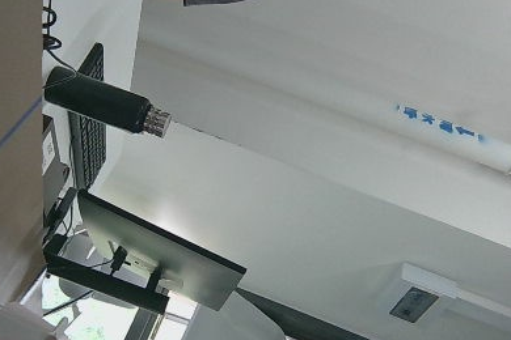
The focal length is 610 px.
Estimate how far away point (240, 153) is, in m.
2.462
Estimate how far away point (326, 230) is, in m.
2.612
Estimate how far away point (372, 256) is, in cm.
263.8
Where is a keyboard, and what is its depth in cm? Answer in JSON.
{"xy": [88, 132], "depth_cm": 137.0}
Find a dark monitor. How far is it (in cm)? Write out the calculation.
Pixel: (195, 272)
Edges: (83, 219), (232, 291)
Size in the image = √((232 − 83)² + (291 − 219)²) = 165 px
Real size ≈ 31.2 cm
Depth = focal length × real size ÷ size in the image = 610 × 31.2 ÷ 165 = 115.3 cm
